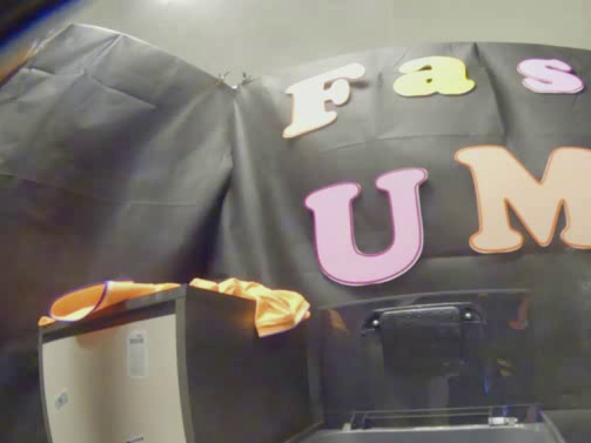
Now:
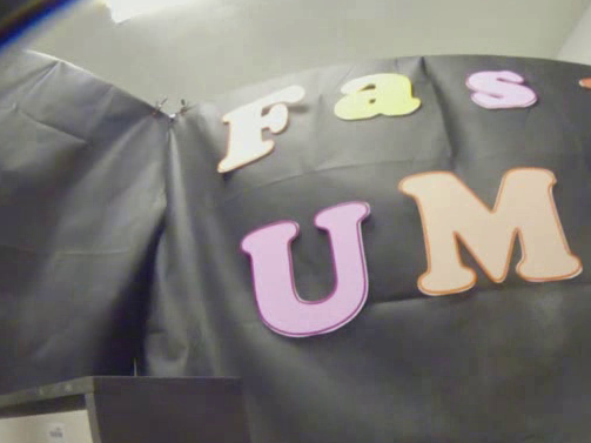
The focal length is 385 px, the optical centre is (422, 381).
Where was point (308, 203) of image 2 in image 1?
[369, 168]
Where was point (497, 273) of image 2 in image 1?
[543, 237]
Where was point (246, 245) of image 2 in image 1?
[309, 202]
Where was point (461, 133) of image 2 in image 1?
[512, 113]
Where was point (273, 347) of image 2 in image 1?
[330, 293]
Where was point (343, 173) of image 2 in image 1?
[402, 142]
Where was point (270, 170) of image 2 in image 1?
[334, 138]
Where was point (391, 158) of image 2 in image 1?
[447, 131]
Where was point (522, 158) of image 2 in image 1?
[569, 138]
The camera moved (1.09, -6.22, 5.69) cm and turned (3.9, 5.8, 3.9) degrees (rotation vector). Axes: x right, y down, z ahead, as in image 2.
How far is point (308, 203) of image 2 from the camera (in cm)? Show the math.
Match in image 1: (369, 168)
Lens distortion: too large to triangulate
Estimated depth ≈ 71.8 cm
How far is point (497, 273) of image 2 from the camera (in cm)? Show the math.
Match in image 1: (543, 237)
Lens distortion: too large to triangulate
Estimated depth ≈ 68.3 cm
